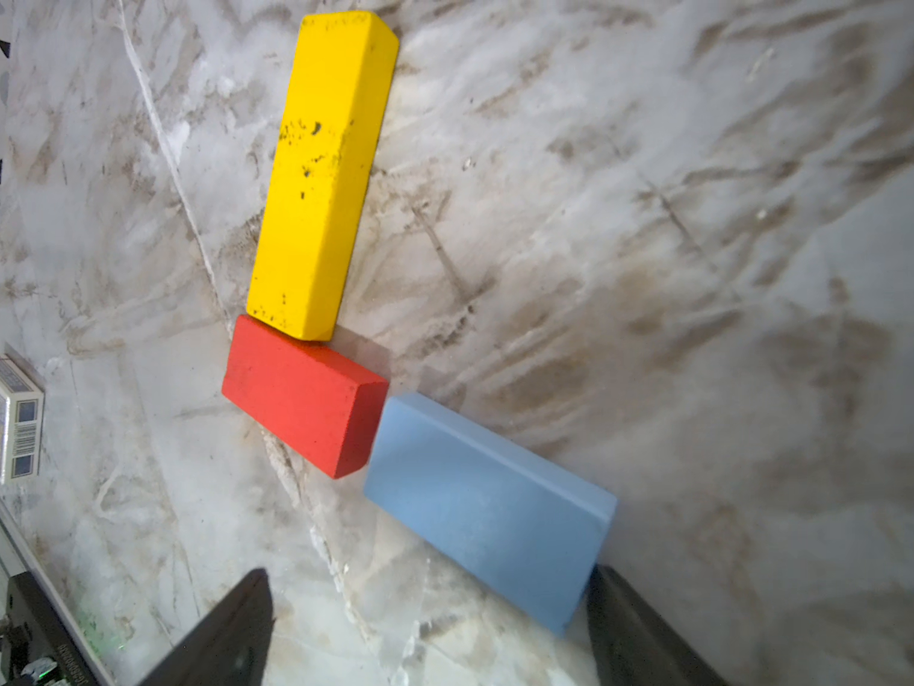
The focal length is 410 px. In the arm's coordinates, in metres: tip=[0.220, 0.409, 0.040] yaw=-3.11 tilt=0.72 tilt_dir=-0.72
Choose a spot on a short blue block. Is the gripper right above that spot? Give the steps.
Short blue block: pixel (487, 507)
Going straight down, the gripper lands at: (476, 554)
Error right in the image: about 0.010 m
Error up in the image: about 0.019 m
Image right, in the arm's axes = (cos(yaw), sin(yaw)) = (cos(-3.11), sin(-3.11)) = (-1.000, -0.032)
Image up, in the arm's axes = (-sin(yaw), cos(yaw)) = (0.032, -1.000)
Move = error right * image right + error up * image up = 0.010 * (-1.000, -0.032) + 0.019 * (0.032, -1.000) = (-0.009, -0.019) m
Target = tip + move = (0.220, 0.409) + (-0.009, -0.019) = (0.211, 0.390) m
Distance to move = sqrt((-0.009)^2 + (-0.019)^2) = 0.021 m
Lined up (within 0.02 m)? 0.021 >= 0.02, so no
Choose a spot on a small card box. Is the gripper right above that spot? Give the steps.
Small card box: pixel (5, 426)
Going straight down, the gripper lands at: (476, 554)
Error right in the image: about -0.327 m
Error up in the image: about 0.008 m
Image right, in the arm's axes = (cos(yaw), sin(yaw)) = (cos(-3.11), sin(-3.11)) = (-1.000, -0.032)
Image up, in the arm's axes = (-sin(yaw), cos(yaw)) = (0.032, -1.000)
Move = error right * image right + error up * image up = -0.327 * (-1.000, -0.032) + 0.008 * (0.032, -1.000) = (0.327, 0.002) m
Target = tip + move = (0.220, 0.409) + (0.327, 0.002) = (0.547, 0.411) m
Distance to move = sqrt(0.327^2 + 0.002^2) = 0.327 m
Lined up (within 0.02 m)? 0.327 >= 0.02, so no
